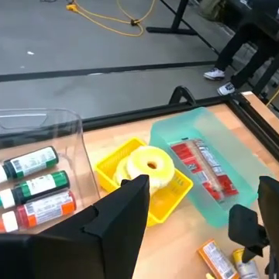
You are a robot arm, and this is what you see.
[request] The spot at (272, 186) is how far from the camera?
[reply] 8.5 centimeters
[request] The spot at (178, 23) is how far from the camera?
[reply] 319.4 centimeters
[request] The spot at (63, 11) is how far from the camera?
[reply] 273.6 centimeters
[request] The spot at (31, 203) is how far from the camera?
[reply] 40.7 centimeters
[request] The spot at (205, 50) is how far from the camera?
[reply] 314.5 centimeters
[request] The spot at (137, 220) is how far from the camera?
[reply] 8.8 centimeters
